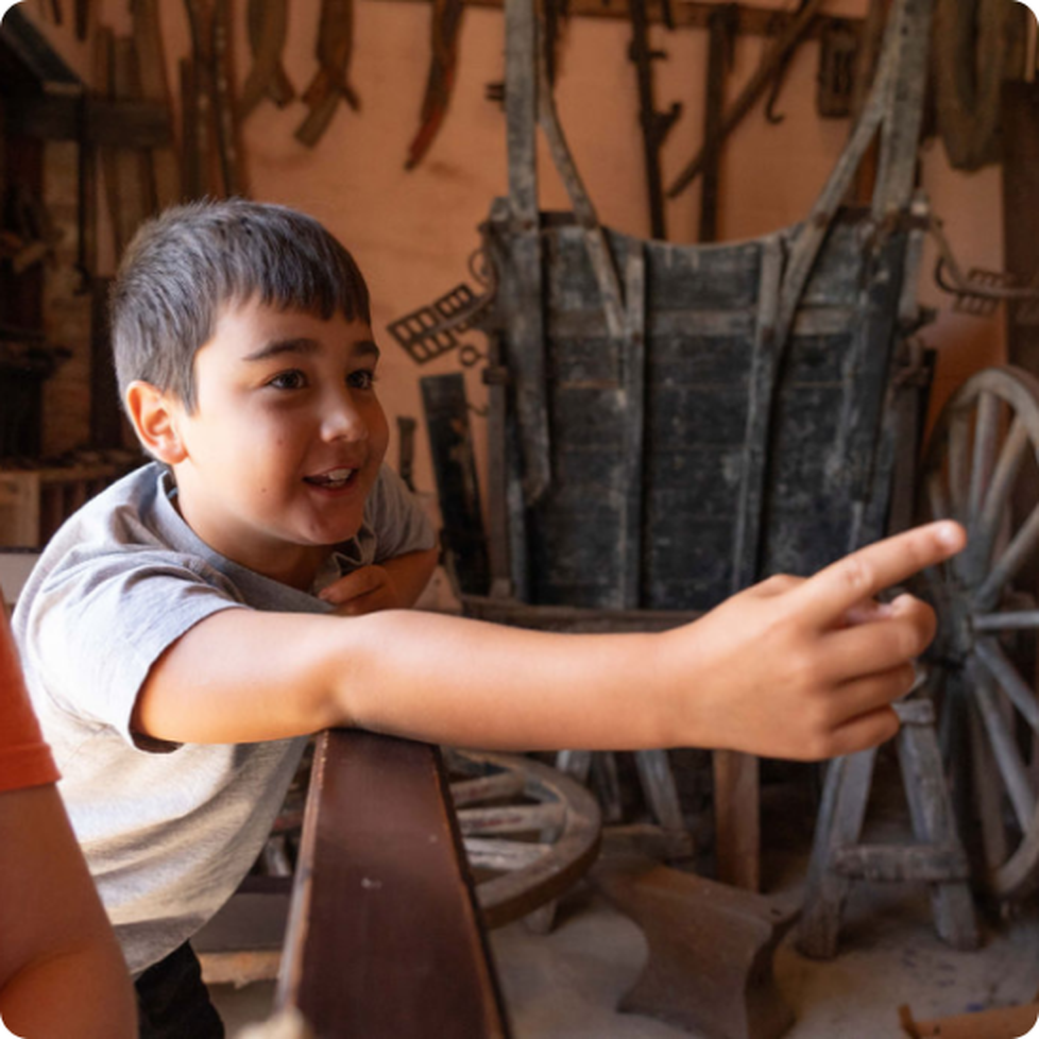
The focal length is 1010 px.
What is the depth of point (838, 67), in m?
3.799
